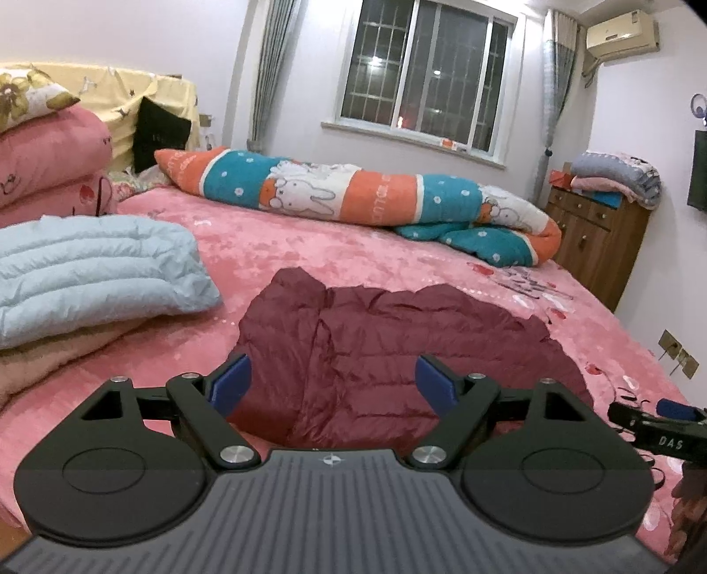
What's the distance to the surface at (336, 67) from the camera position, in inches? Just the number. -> 78.9
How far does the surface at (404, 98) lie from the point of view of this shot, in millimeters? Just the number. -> 2131
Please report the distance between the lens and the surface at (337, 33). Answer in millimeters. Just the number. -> 1897
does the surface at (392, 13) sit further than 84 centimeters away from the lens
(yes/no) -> yes
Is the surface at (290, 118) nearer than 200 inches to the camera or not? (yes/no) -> yes
